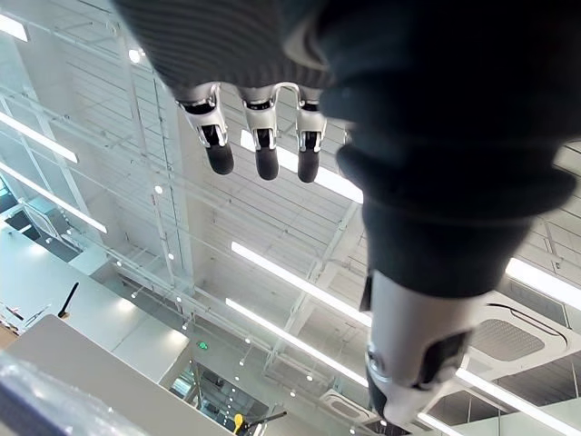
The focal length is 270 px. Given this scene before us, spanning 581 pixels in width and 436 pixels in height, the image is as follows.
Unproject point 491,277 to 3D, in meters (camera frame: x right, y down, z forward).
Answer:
(0.037, 0.010, 0.053)

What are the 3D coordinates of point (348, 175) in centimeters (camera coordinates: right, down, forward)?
(1.0, -1.0, 5.7)

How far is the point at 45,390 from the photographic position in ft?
0.35

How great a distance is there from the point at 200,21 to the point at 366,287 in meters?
0.08

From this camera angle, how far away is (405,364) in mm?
66

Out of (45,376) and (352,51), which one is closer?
(352,51)

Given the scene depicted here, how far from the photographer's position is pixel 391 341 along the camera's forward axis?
6.5 centimetres

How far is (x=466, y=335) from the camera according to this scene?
6.2 cm

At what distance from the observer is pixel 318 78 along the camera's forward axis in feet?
0.24

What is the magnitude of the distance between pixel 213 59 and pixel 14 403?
0.14m

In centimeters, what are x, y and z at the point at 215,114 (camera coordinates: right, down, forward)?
(-4.2, -5.7, 14.0)

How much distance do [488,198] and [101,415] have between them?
0.17 metres

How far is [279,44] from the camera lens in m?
0.06

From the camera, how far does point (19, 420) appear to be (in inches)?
4.00

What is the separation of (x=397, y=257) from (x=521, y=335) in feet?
8.62

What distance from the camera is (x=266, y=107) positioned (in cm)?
14.3

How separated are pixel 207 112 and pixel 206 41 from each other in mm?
71

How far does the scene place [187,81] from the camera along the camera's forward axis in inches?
3.29

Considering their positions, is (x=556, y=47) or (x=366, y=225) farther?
(x=366, y=225)

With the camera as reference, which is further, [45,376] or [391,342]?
[45,376]

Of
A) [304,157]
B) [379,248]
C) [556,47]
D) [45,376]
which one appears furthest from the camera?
[304,157]

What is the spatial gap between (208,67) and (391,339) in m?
0.09

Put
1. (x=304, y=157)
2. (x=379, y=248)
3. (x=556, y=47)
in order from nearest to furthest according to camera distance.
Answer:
(x=556, y=47) < (x=379, y=248) < (x=304, y=157)
